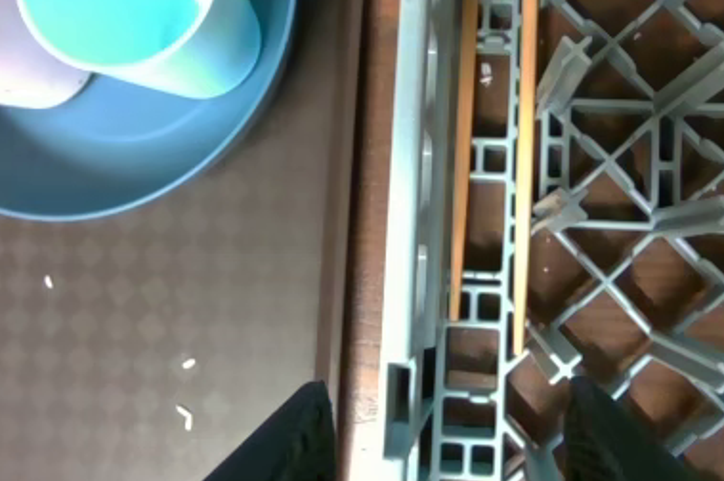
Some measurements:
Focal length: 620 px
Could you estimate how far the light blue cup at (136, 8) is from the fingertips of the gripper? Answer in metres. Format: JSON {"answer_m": 0.263}
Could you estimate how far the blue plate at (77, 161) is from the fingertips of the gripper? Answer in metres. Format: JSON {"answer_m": 0.280}
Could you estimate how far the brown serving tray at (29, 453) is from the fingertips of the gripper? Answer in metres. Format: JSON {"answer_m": 0.298}
